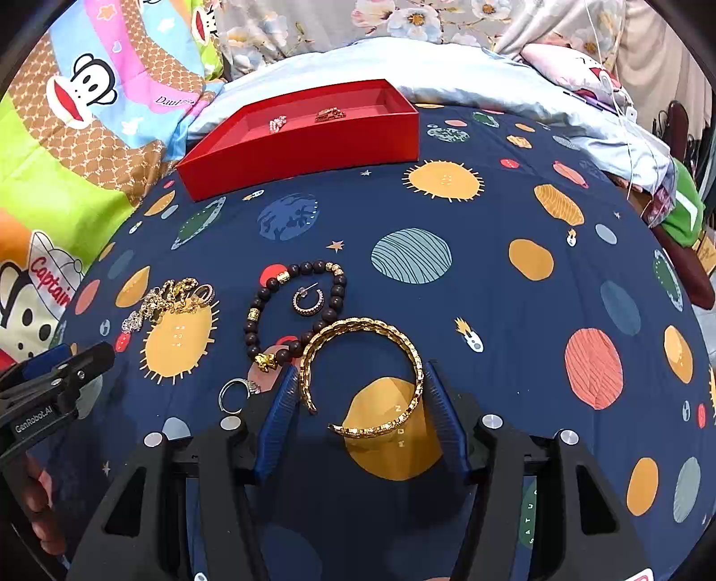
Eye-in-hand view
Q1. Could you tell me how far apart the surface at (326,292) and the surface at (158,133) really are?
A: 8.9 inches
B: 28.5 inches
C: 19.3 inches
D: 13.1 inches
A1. C

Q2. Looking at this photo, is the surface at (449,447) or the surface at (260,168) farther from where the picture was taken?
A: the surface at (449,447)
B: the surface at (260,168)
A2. B

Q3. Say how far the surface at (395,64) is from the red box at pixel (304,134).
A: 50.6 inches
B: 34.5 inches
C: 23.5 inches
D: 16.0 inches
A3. C

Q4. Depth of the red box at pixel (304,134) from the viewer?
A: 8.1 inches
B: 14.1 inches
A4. A

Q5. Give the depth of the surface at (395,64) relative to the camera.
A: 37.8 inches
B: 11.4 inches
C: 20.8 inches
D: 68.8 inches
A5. C

